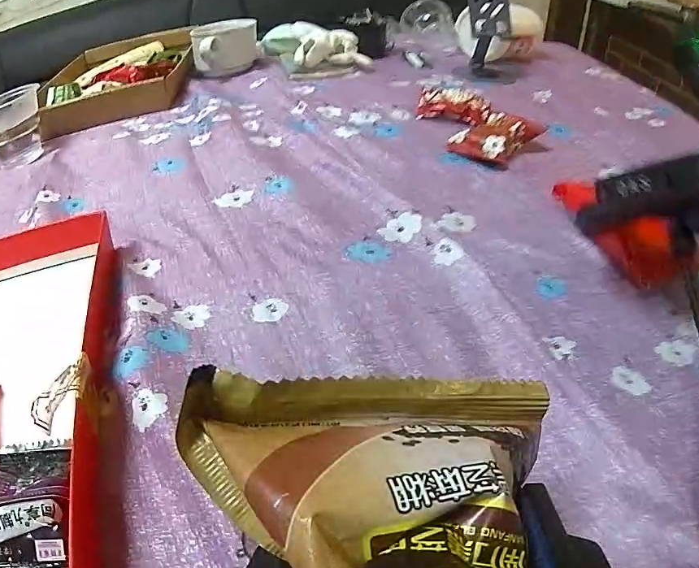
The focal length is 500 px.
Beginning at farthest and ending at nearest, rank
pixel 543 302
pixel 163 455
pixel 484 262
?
pixel 484 262 → pixel 543 302 → pixel 163 455

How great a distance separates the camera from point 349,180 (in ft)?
1.13

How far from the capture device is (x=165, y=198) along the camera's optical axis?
0.34 meters

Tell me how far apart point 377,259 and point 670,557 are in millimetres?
204

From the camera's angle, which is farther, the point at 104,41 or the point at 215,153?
the point at 104,41

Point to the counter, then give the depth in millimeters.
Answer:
(371, 201), 324 millimeters

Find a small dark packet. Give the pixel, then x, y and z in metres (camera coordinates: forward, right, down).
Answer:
(25, 522), at (0.133, -0.117, 0.074)

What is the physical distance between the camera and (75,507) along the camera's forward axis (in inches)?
5.33

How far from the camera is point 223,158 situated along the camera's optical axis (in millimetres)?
381

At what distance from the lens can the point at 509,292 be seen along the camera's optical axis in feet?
0.82

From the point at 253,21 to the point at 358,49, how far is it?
0.14 m

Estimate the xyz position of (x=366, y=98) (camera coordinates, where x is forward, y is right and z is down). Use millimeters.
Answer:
(482, 12, -187)

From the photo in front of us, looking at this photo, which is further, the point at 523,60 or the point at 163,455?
the point at 523,60

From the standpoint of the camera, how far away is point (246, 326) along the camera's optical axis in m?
0.24

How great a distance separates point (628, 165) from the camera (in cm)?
38.6

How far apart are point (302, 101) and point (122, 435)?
0.38 metres

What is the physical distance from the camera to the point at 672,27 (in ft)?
3.31

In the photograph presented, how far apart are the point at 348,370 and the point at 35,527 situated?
5.60 inches

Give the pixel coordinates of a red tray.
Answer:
(98, 339)

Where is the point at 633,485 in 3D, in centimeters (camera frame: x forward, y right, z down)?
(15.7, 10.7, 7.4)

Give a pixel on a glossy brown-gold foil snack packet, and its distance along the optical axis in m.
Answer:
(371, 526), 0.079 m
